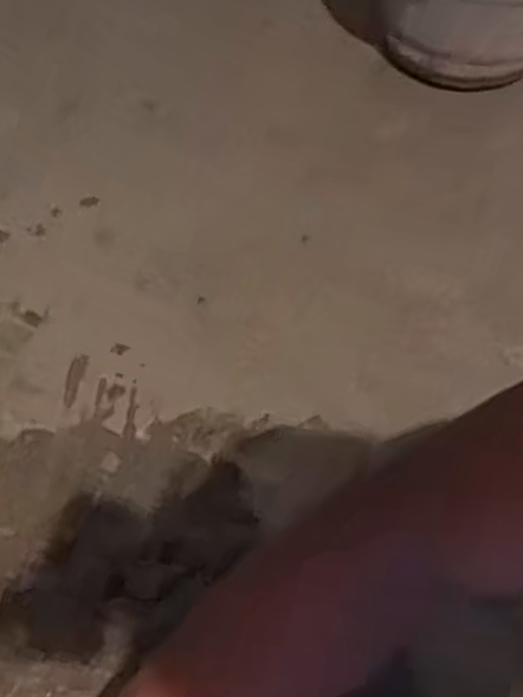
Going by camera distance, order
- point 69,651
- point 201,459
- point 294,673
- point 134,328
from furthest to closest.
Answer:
1. point 134,328
2. point 201,459
3. point 69,651
4. point 294,673

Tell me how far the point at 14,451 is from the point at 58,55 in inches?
18.42

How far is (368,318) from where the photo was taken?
805 millimetres

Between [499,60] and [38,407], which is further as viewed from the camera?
[499,60]

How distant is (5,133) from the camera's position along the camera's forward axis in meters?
1.029

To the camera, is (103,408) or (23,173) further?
(23,173)

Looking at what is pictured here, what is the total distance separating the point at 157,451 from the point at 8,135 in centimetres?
53.7

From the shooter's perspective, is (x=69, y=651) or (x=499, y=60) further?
(x=499, y=60)

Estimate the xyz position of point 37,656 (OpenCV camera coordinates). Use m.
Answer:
(-0.155, 0.213, 0.544)

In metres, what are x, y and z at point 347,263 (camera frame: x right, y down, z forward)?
(0.088, -0.086, 0.845)

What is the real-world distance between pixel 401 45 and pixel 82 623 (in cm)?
68.6

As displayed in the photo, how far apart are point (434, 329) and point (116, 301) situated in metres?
0.298

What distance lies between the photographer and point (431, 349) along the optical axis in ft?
2.446

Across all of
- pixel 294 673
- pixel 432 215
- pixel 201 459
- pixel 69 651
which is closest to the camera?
pixel 294 673

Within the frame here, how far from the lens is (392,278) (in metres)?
0.857

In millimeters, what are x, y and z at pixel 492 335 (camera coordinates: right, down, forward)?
(216, -11, 765)

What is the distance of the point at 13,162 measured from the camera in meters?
1.044

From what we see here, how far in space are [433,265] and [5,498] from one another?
49.9 centimetres

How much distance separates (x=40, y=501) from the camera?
670mm

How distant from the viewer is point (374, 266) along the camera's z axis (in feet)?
2.790

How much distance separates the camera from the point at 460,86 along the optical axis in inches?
37.04

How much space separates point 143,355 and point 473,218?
38.6cm

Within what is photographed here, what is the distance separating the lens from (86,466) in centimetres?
68.5
